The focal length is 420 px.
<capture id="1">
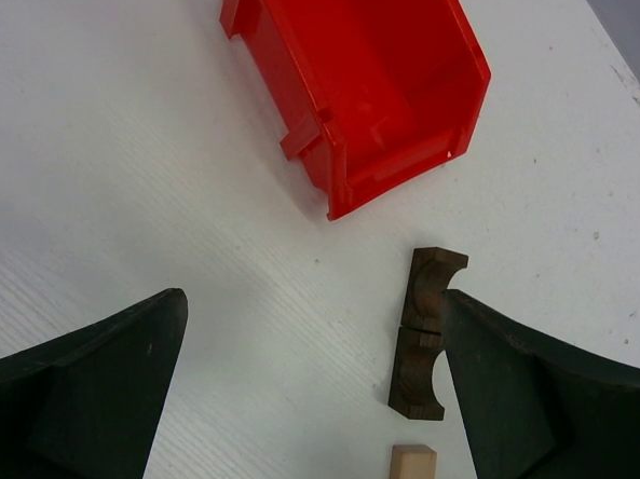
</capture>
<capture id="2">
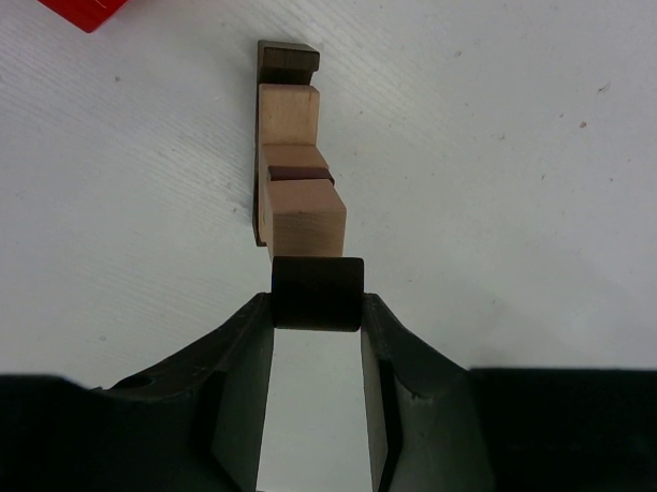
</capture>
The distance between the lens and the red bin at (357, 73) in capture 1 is 31.6 cm.
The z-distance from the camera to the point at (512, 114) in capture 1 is 36.5 cm.
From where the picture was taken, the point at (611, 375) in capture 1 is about 6.8 cm away.
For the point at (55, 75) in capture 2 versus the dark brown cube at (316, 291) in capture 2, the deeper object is the point at (55, 75) in capture 2.
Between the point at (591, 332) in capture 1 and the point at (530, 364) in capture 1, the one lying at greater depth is the point at (591, 332) in capture 1.
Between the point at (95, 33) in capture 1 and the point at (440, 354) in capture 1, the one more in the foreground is the point at (95, 33) in capture 1.
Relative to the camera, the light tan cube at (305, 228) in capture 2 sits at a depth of 16.5 cm.
